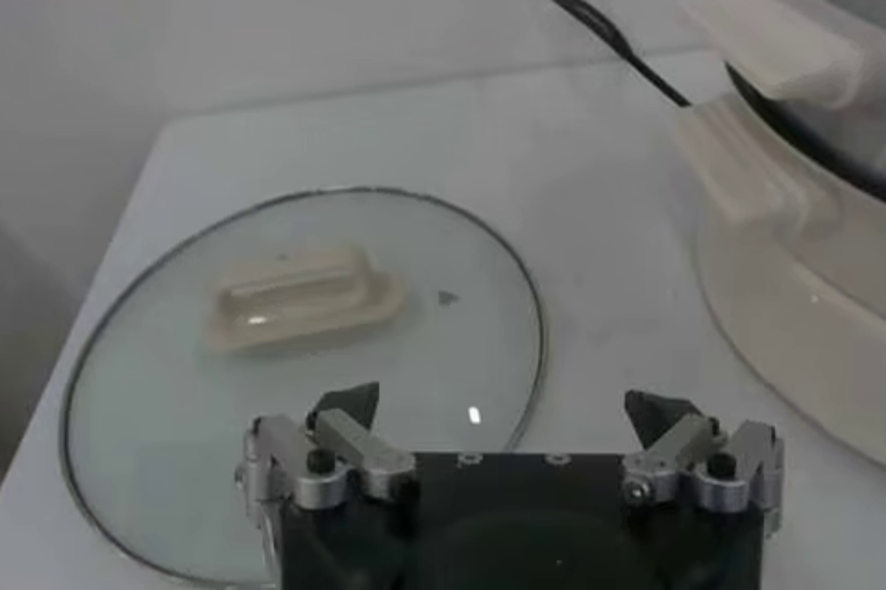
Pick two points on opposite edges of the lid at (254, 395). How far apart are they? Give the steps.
True size ≈ 27.9 cm
Edge pixels: (73, 495), (514, 253)
Size in the image = √((514 − 73)² + (495 − 253)²) = 503 px
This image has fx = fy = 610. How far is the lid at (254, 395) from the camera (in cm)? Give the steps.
Depth = focal length × true size ÷ size in the image = 610 × 27.9 ÷ 503 = 33.8 cm
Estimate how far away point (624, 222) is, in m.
0.425
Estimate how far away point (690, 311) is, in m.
0.366
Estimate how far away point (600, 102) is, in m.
0.539
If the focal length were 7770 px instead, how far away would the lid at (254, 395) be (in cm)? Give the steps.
Depth = focal length × true size ÷ size in the image = 7770 × 27.9 ÷ 503 = 431.0 cm
